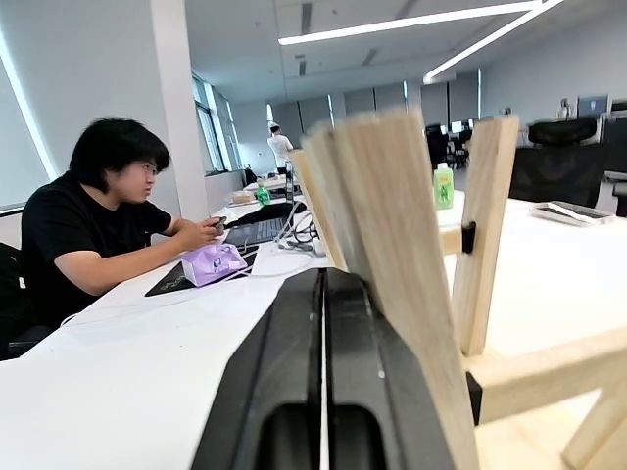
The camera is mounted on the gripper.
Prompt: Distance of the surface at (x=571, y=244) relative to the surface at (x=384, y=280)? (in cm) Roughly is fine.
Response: 63 centimeters

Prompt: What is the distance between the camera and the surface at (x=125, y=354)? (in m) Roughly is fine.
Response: 0.44 meters

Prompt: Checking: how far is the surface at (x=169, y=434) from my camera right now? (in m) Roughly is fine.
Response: 0.29 meters

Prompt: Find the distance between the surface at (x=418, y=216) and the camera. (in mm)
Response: 83 millimeters

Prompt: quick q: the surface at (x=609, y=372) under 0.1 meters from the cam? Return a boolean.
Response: False

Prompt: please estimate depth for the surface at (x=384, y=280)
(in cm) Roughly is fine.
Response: 9 centimeters

